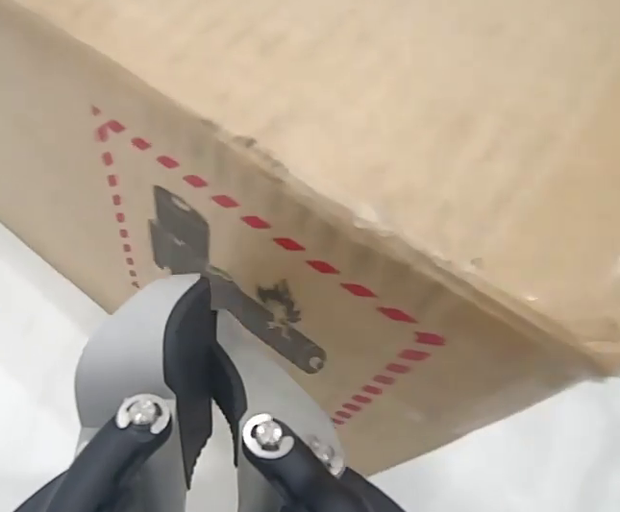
- Find the depth of the surface at (155, 384).
[A] 3.9 cm
[B] 8.5 cm
- B
- Which has the lower depth value, the surface at (304, 475) or the surface at (56, 340)?
[A] the surface at (304, 475)
[B] the surface at (56, 340)
- A
- Depth to the surface at (42, 239), please.
[A] 4.8 cm
[B] 10.2 cm
[C] 21.5 cm
- C
- Nearer to camera: the surface at (37, 321), or the surface at (307, 489)?
[A] the surface at (37, 321)
[B] the surface at (307, 489)
- B
- Between the surface at (37, 321) and the surface at (458, 448), what's the distance?
[A] 44.5 cm
[B] 11.6 cm
[C] 5.9 cm
[D] 22.7 cm
- D
